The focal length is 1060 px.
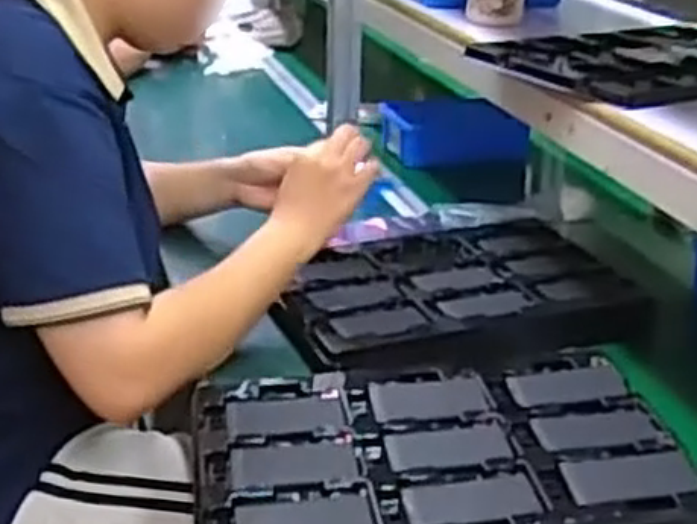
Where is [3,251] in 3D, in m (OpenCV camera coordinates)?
(-0.274, -0.008, 0.848)

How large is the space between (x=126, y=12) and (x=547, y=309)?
46.7 centimetres

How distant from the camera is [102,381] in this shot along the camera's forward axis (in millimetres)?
880

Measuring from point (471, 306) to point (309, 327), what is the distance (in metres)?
0.159

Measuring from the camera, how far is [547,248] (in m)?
1.100

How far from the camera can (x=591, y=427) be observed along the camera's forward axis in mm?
750

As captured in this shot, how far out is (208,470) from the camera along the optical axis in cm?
71.6

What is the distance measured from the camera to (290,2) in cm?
209.6

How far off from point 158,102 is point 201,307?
1.164 m

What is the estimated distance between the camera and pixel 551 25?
1327 millimetres

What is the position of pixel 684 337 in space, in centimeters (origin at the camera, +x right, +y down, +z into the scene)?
(34.0, 7.7, 107.4)

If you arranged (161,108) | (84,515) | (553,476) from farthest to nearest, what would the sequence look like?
(161,108)
(84,515)
(553,476)

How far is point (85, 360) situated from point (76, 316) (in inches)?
1.55

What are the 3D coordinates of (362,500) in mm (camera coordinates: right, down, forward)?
(9, 153, 685)

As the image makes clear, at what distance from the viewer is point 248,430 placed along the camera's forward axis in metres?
0.753

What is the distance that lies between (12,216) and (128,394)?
0.573ft

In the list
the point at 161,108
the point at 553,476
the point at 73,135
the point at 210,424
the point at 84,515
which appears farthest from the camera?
the point at 161,108

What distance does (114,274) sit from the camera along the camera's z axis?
88.1 centimetres

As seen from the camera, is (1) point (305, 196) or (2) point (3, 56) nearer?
(2) point (3, 56)

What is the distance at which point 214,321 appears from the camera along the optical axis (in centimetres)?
91.5

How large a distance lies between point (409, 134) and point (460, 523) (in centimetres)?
85.9

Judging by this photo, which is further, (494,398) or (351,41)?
(351,41)

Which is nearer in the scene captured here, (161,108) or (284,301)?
(284,301)
